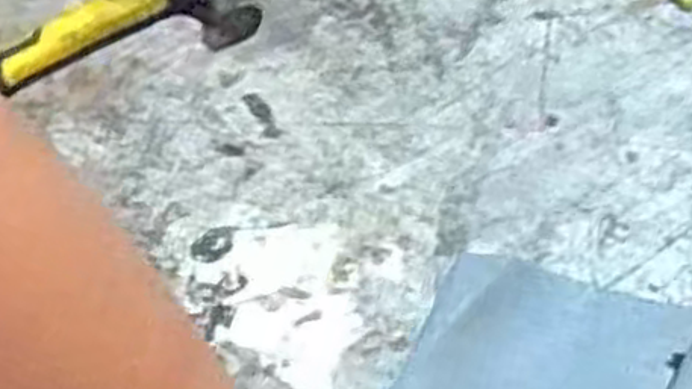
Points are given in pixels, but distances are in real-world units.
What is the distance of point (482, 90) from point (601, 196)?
0.094m

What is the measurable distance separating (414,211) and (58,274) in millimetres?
321

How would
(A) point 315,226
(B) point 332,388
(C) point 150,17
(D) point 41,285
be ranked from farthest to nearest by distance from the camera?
(C) point 150,17
(A) point 315,226
(B) point 332,388
(D) point 41,285

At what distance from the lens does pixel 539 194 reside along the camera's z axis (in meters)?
0.561

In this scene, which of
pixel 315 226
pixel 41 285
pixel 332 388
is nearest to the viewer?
pixel 41 285

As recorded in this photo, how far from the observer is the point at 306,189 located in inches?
22.93

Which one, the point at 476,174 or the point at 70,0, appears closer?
the point at 476,174

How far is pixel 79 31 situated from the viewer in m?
0.657

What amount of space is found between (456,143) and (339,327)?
0.409 ft

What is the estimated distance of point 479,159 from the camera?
57.9 centimetres

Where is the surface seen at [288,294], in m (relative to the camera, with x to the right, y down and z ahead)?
(-0.029, 0.050, 0.548)

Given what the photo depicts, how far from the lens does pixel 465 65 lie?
61.3cm

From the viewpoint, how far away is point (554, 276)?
0.528 m

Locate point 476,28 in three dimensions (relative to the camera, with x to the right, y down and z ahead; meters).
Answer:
(0.076, -0.097, 0.631)

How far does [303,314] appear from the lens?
0.541 metres

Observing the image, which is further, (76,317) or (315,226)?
(315,226)

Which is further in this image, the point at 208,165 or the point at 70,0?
the point at 70,0

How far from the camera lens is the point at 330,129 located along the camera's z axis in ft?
1.974

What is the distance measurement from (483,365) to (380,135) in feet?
0.501

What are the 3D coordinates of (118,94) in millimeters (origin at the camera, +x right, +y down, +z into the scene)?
(-130, -57, 634)

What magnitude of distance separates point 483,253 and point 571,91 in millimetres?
119

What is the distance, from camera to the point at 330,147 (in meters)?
0.595

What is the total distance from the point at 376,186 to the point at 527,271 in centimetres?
9.8
